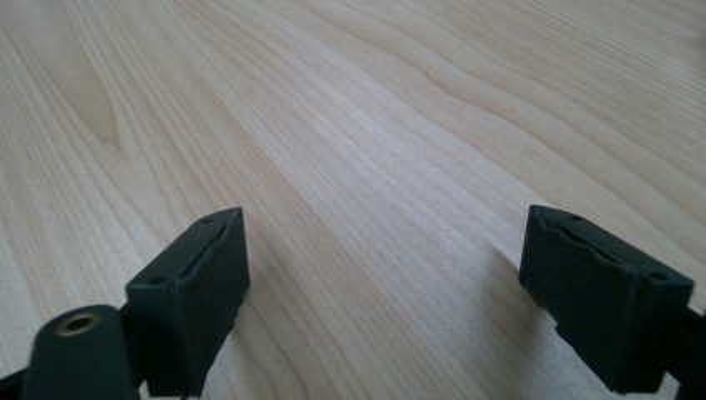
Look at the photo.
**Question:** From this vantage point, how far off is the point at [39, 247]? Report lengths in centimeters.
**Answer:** 10.7 cm

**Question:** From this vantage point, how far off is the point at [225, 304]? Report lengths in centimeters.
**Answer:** 7.5 cm

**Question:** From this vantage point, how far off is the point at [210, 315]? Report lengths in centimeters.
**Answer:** 6.8 cm

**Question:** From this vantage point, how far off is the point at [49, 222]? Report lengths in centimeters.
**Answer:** 11.1 cm

